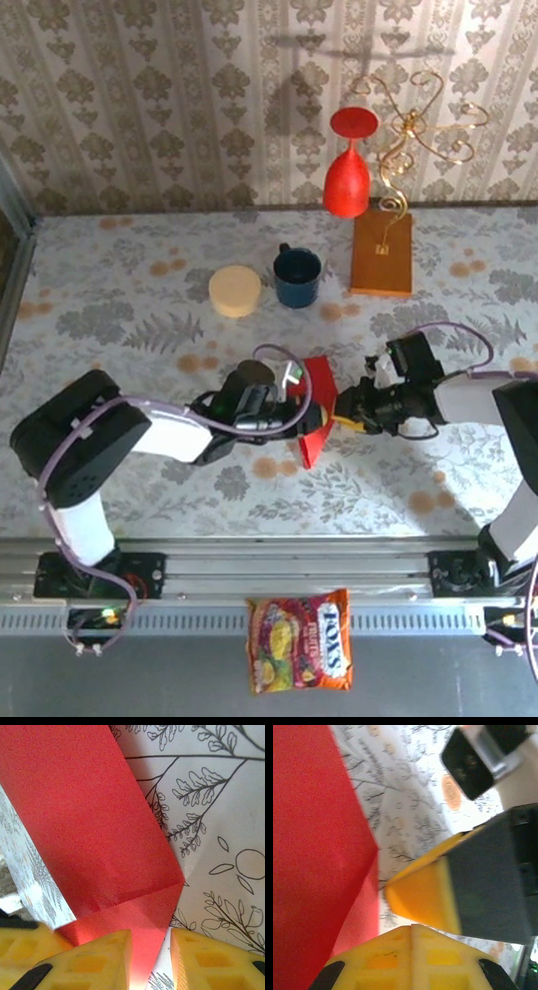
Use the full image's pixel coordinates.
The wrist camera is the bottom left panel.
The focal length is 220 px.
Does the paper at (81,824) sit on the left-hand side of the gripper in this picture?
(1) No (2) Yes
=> 2
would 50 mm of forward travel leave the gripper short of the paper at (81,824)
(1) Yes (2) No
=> 2
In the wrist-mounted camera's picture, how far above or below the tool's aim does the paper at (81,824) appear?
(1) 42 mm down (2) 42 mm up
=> 2
